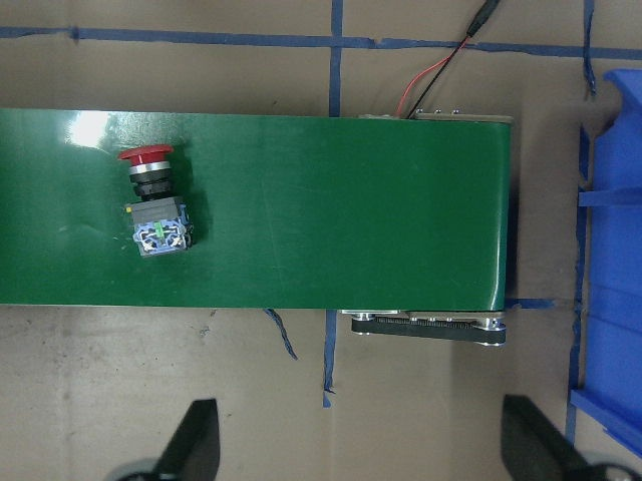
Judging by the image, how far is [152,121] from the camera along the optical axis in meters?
0.355

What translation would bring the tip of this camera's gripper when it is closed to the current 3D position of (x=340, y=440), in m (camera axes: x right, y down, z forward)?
(0.005, 0.134, 0.286)

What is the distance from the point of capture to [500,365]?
1.472 ft

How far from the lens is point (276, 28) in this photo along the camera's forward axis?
421mm

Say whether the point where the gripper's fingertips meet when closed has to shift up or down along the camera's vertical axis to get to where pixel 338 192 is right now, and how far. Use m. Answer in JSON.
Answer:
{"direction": "up", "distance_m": 0.095}

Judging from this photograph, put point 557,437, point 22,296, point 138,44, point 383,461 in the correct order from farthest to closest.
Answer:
point 383,461 > point 138,44 > point 22,296 > point 557,437

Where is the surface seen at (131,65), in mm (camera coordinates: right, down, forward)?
(-171, -157, 417)

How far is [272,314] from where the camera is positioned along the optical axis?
0.437 meters

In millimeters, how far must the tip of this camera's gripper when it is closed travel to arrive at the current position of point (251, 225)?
224

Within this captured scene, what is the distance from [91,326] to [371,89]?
0.337m

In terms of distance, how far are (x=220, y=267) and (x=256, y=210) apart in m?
0.052

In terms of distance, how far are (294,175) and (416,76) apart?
0.161 m

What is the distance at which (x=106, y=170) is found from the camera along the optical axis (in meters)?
0.356

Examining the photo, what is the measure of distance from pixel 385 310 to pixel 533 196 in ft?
0.623

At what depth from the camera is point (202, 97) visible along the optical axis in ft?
1.384

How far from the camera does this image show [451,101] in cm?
43.1

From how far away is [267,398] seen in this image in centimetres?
44.1

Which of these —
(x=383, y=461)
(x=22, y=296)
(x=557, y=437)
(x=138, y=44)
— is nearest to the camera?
(x=557, y=437)

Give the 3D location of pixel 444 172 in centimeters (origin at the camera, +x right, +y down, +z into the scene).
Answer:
(9.6, -5.3, 36.8)

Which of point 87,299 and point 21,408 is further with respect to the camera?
point 21,408

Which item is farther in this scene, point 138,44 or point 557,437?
point 138,44

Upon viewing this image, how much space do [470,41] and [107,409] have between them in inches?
18.90

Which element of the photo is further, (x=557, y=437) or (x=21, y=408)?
(x=21, y=408)

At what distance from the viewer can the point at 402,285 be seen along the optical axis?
36.9 cm

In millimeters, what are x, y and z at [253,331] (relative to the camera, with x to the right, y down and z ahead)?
(-65, 85, 437)

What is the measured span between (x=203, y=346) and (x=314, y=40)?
29.9 cm

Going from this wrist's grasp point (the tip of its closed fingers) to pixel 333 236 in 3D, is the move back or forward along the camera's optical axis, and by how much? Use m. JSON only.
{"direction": "forward", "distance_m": 0.205}
